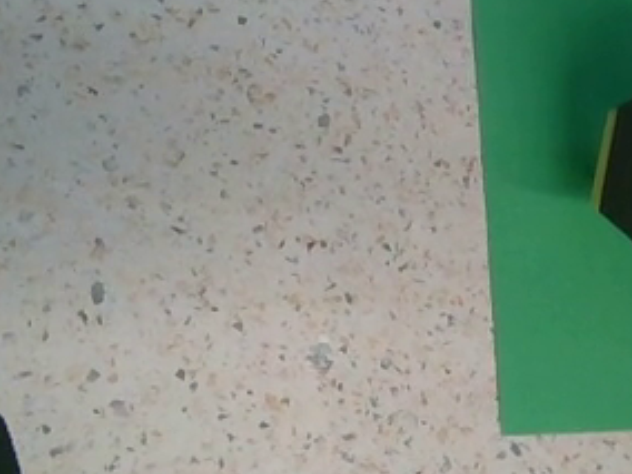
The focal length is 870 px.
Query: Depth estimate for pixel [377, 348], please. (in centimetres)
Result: Approx. 25.8 cm.
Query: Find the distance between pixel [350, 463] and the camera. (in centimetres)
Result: Approx. 24.7 cm.
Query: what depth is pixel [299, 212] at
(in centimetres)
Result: Approx. 25.6 cm.
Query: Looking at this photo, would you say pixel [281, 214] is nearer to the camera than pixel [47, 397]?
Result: No.
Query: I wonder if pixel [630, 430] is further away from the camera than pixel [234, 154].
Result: Yes.
